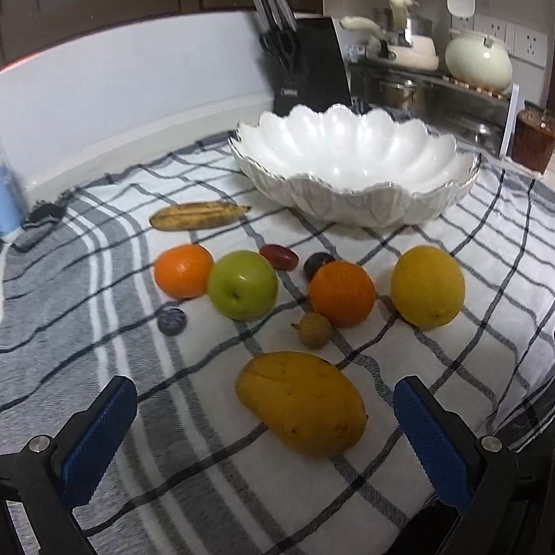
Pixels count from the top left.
To reach the tangerine located at x=343, y=289, the checked cloth located at x=202, y=508 would have to move horizontally in the image, toward the right.
To reach the horizontal middle of the picture, the lemon located at x=427, y=291 must slide left.
direction to move the lemon located at x=427, y=291 to reach the banana located at x=197, y=214, left or right: left
the depth move for the checked cloth located at x=202, y=508 to reach the tangerine located at x=343, y=289, relative to the camera, is farther
Toward the lemon located at x=427, y=291, the checked cloth located at x=202, y=508 must move in the image in this vertical direction: up.
Compared with the tangerine located at x=343, y=289, the banana located at x=197, y=214 is, in distance from the camera, farther.
Pushing the lemon located at x=427, y=291 to the banana located at x=197, y=214 moves it, in depth from the camera, farther
